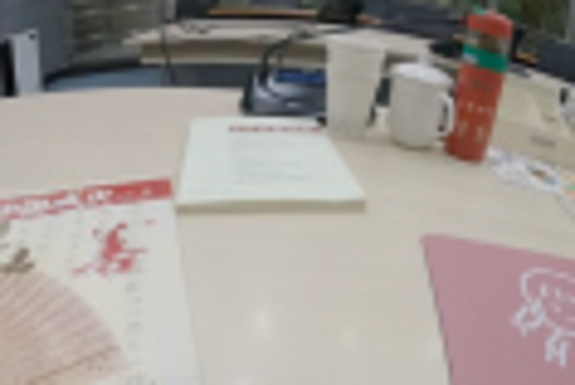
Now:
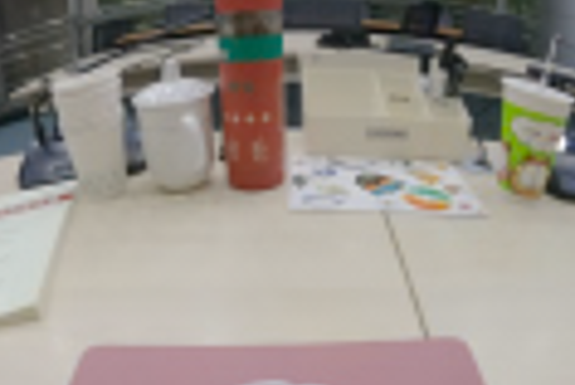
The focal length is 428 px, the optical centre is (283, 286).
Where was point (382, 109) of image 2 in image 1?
[539, 123]
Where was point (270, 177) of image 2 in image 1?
[479, 154]
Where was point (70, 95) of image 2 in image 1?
[352, 50]
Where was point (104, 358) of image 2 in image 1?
[440, 242]
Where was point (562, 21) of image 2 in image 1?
out of view
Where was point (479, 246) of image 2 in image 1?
out of view
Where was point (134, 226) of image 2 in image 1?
[394, 164]
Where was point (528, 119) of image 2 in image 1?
out of view
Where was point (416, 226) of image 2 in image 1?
out of view
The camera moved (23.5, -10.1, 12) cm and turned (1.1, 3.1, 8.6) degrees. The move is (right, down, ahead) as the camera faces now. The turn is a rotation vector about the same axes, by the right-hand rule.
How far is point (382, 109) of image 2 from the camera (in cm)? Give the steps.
In image 1: (539, 123)
Lens distortion: too large to triangulate
Depth ≈ 51.8 cm
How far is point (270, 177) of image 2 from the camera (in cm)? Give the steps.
In image 1: (479, 154)
Lens distortion: too large to triangulate
Depth ≈ 44.3 cm
